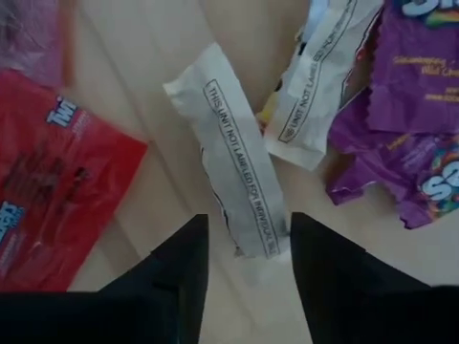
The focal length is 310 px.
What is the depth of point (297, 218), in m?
0.101
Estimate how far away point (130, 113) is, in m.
0.113
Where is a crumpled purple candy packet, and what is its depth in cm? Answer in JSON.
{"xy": [440, 114], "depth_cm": 11.2}
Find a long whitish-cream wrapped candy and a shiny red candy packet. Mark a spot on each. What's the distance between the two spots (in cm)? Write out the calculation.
Long whitish-cream wrapped candy: pixel (233, 167), depth ~ 10.0 cm
Shiny red candy packet: pixel (30, 206), depth ~ 11.1 cm
Gap across the image ~ 7.3 cm
Depth gap = 11.1 - 10.0 = 1.1 cm
Straight-line distance = sqrt(gap across the image**2 + depth gap**2) = sqrt(7.3**2 + 1.1**2) = 7.4 cm
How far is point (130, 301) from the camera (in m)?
0.038
